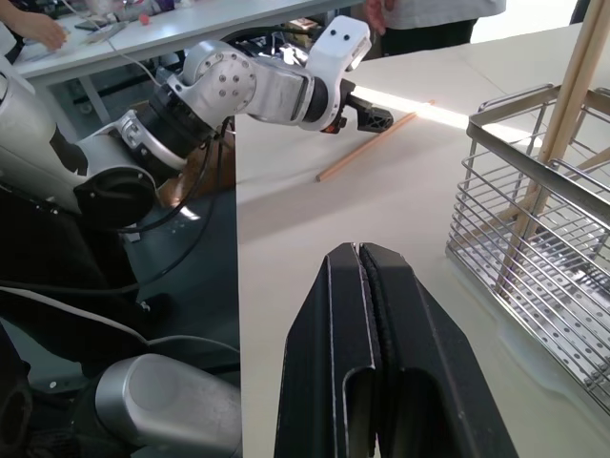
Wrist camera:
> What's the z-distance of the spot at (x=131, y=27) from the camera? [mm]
The depth is 1257 mm.
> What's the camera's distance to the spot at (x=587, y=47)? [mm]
It's about 223 mm away.
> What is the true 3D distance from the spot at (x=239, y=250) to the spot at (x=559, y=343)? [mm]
They're about 279 mm apart.
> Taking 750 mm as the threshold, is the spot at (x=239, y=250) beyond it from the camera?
No
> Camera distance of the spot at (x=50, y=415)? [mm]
It's roughly 372 mm from the lens.
